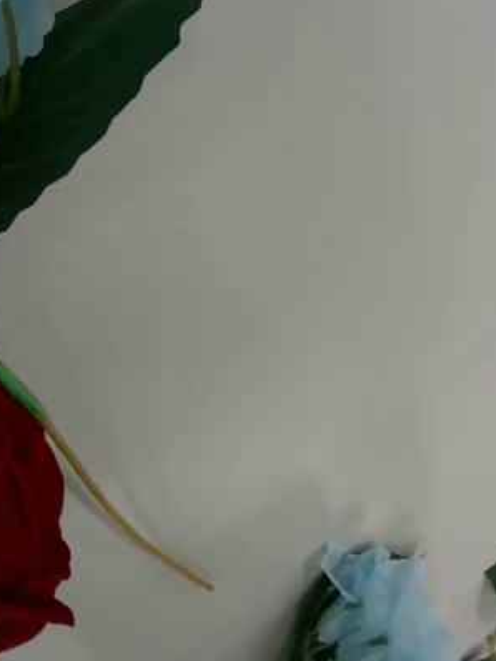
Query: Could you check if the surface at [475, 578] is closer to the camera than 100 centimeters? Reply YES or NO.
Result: YES.
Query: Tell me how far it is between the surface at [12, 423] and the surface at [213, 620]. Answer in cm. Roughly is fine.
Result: 19 centimeters.
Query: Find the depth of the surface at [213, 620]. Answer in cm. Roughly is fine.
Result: 30 centimeters.
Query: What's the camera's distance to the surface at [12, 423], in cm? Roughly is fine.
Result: 15 centimeters.
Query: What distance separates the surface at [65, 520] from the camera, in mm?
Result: 223 millimeters.
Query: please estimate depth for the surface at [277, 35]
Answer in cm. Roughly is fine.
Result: 19 centimeters.
